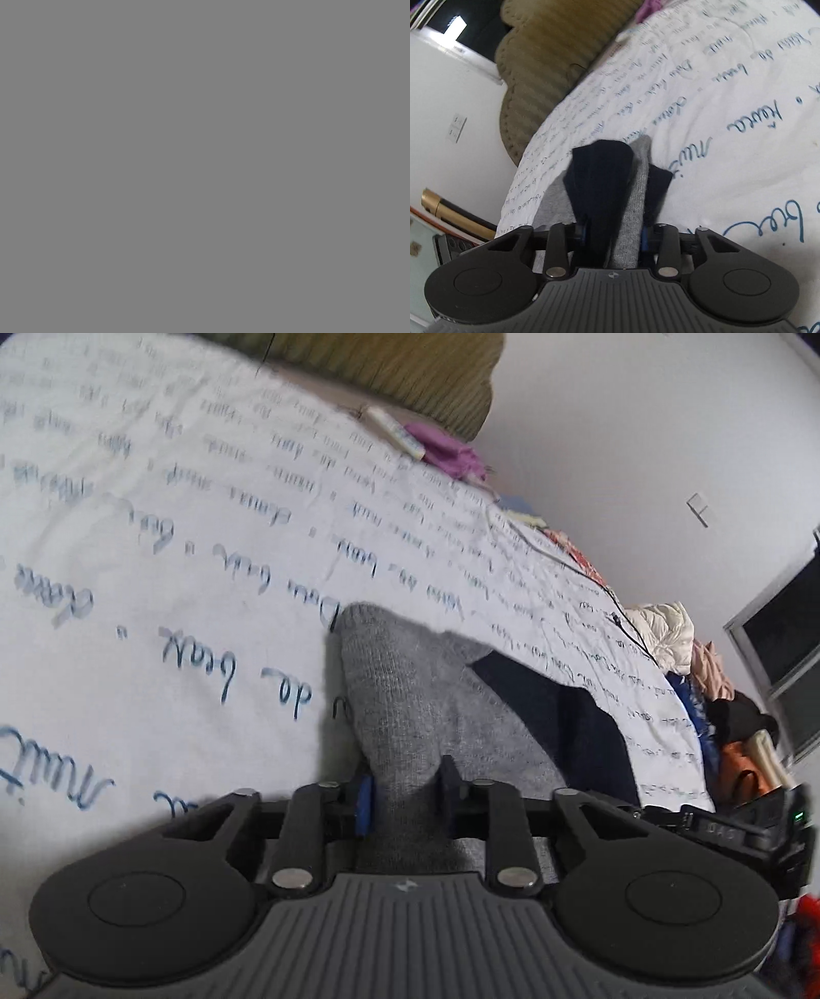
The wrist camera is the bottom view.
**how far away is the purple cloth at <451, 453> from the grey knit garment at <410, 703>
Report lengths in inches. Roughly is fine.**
Close to 33 in.

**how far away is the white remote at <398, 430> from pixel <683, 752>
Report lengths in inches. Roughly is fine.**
Close to 33 in.

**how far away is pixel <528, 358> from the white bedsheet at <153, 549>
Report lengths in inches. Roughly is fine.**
Close to 84 in.

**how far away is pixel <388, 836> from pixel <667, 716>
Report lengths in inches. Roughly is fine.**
Close to 23 in.

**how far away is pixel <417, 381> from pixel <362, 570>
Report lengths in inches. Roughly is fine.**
Close to 53 in.

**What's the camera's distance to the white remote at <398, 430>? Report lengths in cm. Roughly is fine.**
I'd say 71 cm.

